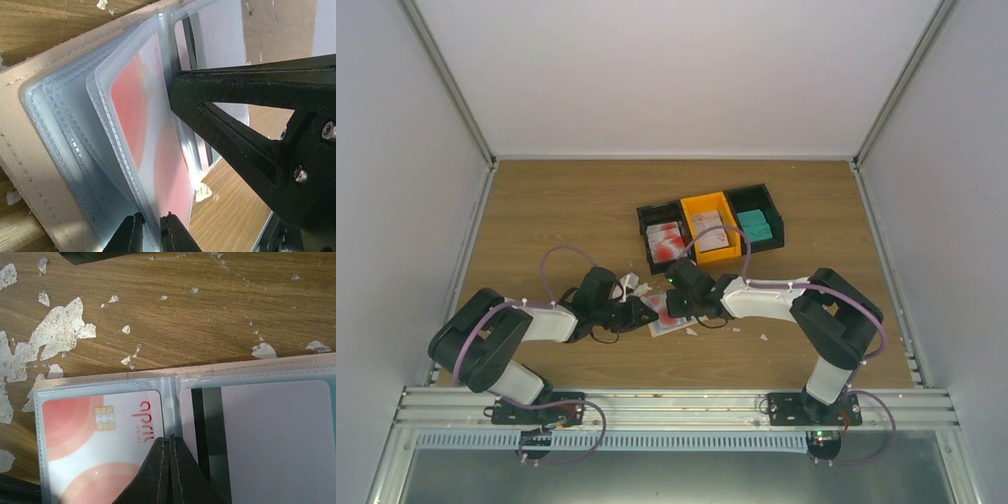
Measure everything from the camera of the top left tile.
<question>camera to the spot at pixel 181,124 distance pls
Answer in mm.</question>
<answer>135 mm.</answer>
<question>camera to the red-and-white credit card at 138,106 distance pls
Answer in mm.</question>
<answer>94 mm.</answer>
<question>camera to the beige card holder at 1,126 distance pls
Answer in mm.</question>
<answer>62 mm.</answer>
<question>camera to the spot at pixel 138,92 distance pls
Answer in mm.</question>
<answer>95 mm.</answer>
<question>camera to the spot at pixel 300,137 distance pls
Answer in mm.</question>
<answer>121 mm.</answer>
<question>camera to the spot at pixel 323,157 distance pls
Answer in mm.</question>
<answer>98 mm.</answer>
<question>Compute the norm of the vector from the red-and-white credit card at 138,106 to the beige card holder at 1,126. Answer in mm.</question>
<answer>44 mm.</answer>
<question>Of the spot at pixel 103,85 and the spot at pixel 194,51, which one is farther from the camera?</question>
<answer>The spot at pixel 194,51.</answer>
